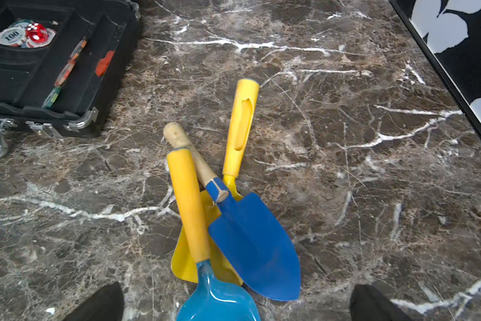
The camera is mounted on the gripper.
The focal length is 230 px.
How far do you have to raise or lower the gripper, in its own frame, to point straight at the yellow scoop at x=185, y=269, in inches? It's 3.7 in down.
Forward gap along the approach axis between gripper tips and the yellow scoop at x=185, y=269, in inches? The yellow scoop at x=185, y=269: 3.5 in.
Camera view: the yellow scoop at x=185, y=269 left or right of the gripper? Looks like left.
